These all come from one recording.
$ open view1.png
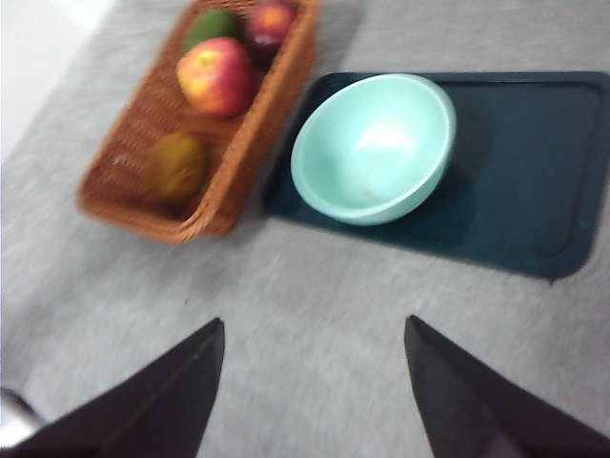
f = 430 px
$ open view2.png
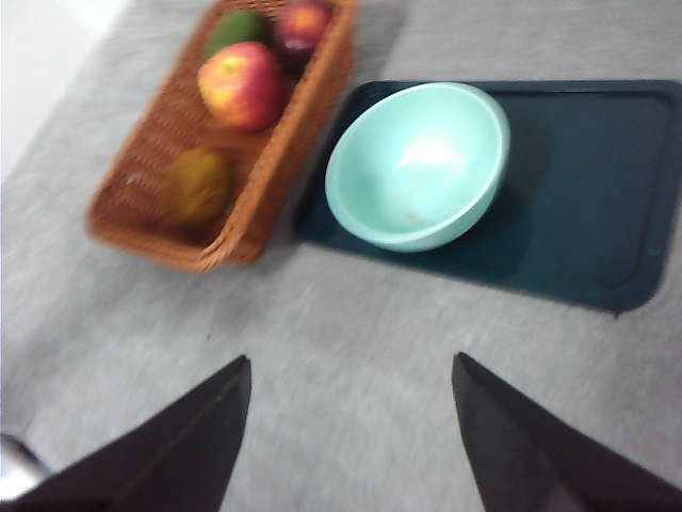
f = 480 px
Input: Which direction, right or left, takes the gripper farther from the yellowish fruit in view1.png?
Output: Right.
